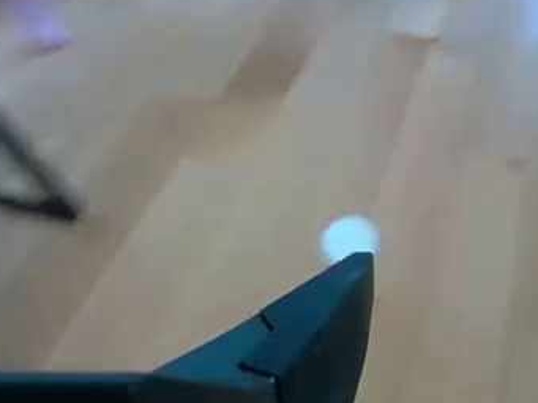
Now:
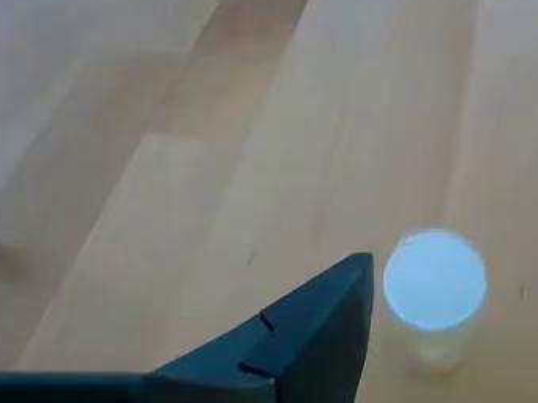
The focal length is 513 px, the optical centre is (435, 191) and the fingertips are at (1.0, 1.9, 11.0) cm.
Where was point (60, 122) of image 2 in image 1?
[125, 142]
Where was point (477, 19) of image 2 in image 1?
[413, 96]
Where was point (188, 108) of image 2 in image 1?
[212, 141]
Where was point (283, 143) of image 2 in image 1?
[272, 169]
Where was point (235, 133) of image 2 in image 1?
[242, 161]
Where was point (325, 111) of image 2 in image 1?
[302, 150]
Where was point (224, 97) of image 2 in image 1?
[236, 135]
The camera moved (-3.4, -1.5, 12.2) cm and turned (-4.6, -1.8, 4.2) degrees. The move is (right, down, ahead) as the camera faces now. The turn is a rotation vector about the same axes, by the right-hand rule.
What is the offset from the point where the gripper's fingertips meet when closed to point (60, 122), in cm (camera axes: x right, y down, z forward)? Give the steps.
Match in image 1: (125, 142)
Lens distortion: small
Corrected for the turn = (125, 142) rotated by (4.6, 1.8, -4.2) degrees = (140, 124)
Parallax in x = 140 − 60 = 80 px
Pixels from centre = 140 − 435 = -295 px
Depth = (focal length × move right − pixels from centre × move ahead) ÷ parallax = (513 × (-3.4) − (-295) × 12.2) ÷ 80 = (-1744.2 − (-3599)) ÷ 80 = 1854.8 ÷ 80 = 23.2 cm
Right of the camera ≈ -17.2 cm
Down from the camera ≈ -3.2 cm
From the fingertips = (right, down, depth) − fingertips = (-17.2, -3.2, 23.2) − (1.0, 1.9, 11.0) = (-18.2, -5.1, 12.2) cm
Between the fingers? no
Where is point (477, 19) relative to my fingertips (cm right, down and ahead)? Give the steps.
Match in image 1: (413, 96)
Lens distortion: small
Corrected for the turn = (413, 96) rotated by (4.6, 1.8, -4.2) degrees = (420, 54)
Parallax in x = 420 − 477 = -57 px
Pixels from centre = 420 − 435 = -15 px
Depth = (focal length × move right − pixels from centre × move ahead) ÷ parallax = (513 × (-3.4) − (-15) × 12.2) ÷ (-57) = (-1744.2 − (-183)) ÷ (-57) = -1561.2 ÷ (-57) = 27.4 cm
Right of the camera = (x − centre x) × depth ÷ focal length = (477 − 435) × 27.4 ÷ 513 = 2.2 cm
Down from the camera = (y − centre y) × depth ÷ focal length = (19 − 191) × 27.4 ÷ 513 = -9.2 cm
From the fingertips = (right, down, depth) − fingertips = (2.2, -9.2, 27.4) − (1.0, 1.9, 11.0) = (1.2, -11.1, 16.4) cm
Between the fingers? no
